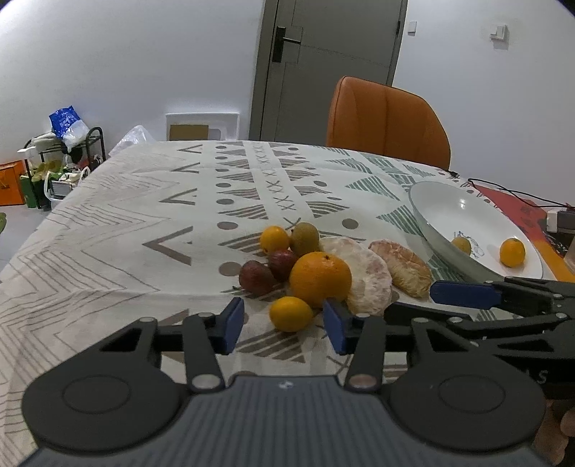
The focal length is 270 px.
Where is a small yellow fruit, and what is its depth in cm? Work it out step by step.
Location: (291, 313)
Edge pixels: (279, 298), (301, 330)
Span in the image = sqrt((301 - 279)^2 + (330 - 298)^2) = 39 px
True span: about 2.5 cm
Distance = focal length * true span / span in the image = 270 * 2.5 / 39 = 17.3 cm
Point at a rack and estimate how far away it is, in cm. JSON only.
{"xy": [65, 158], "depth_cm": 121.3}
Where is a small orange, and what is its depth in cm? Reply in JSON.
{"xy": [512, 252], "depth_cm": 23.9}
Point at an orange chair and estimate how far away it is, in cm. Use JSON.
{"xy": [388, 122], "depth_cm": 73.5}
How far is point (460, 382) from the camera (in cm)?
5.0
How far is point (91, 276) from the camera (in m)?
0.169
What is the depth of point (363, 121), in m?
0.683
